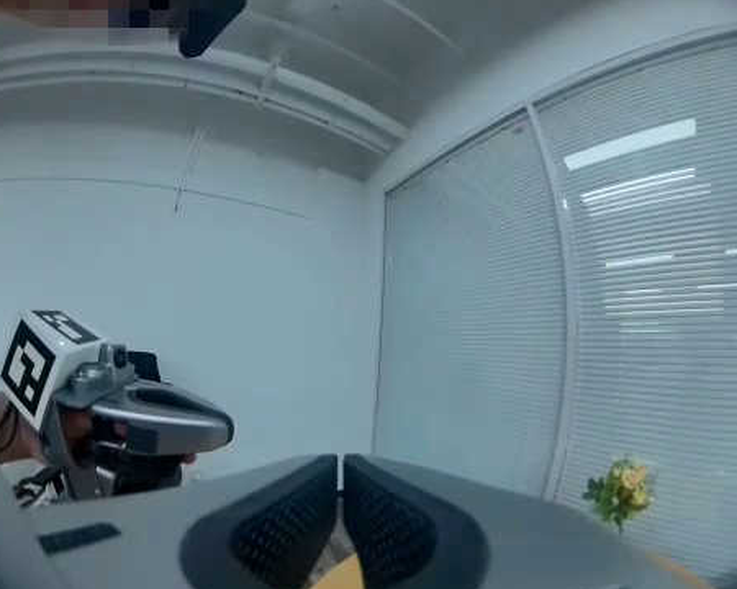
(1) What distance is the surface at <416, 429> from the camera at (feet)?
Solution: 4.0 ft
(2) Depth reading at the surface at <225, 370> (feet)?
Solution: 4.0 ft
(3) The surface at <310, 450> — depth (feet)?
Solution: 4.5 ft
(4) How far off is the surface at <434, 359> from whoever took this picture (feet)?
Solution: 4.0 ft
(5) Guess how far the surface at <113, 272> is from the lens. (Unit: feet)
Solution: 3.2 ft
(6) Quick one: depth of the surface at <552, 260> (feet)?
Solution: 2.8 ft
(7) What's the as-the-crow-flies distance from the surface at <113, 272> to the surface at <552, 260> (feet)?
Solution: 6.8 ft
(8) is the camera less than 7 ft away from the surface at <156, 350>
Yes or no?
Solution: Yes
